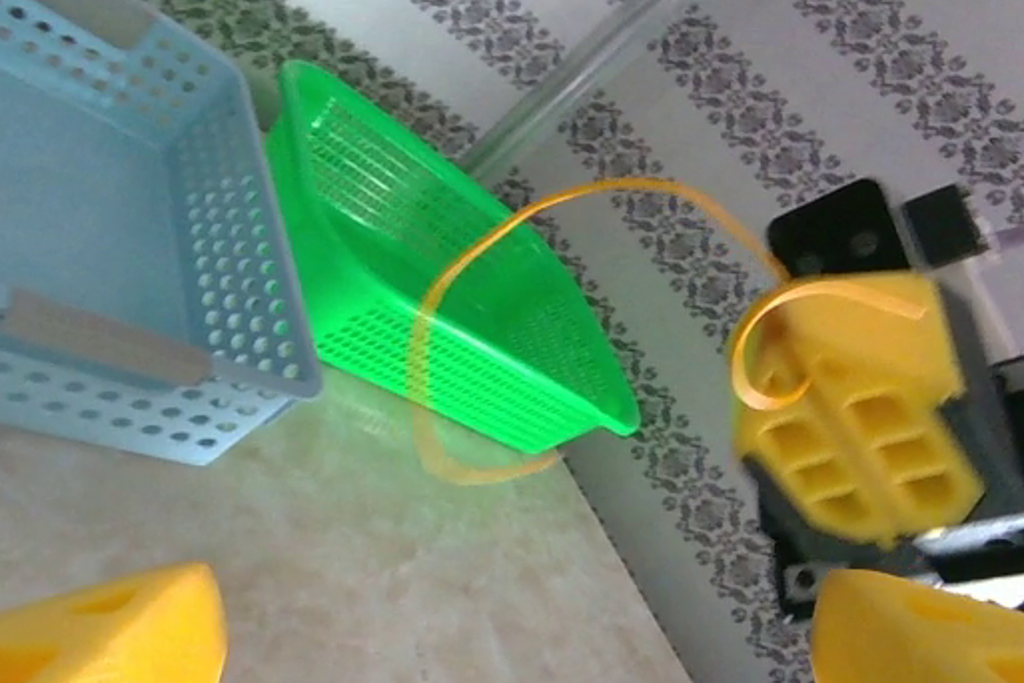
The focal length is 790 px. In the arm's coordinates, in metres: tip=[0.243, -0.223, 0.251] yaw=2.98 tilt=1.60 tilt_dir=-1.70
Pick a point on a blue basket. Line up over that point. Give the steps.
Blue basket: pixel (92, 282)
Going straight down, the gripper lands: below the image
Gap right in the image ≈ -0.094 m
Gap up in the image ≈ 0.316 m
Image right, in the arm's axes = (cos(yaw), sin(yaw)) = (cos(2.98), sin(2.98)) = (-0.987, 0.161)
Image up, in the arm's axes = (-sin(yaw), cos(yaw)) = (-0.161, -0.987)
Move = gap right · image right + gap up · image up = -0.094 · (-0.987, 0.161) + 0.316 · (-0.161, -0.987) = (0.042, -0.327) m
New position = tip + move = (0.243, -0.223) + (0.042, -0.327) = (0.285, -0.550) m
Length of the move = √(0.042² + (-0.327)²) = 0.330 m
Lined up before moving (within 0.02 m)? 0.330 ≥ 0.02, so no
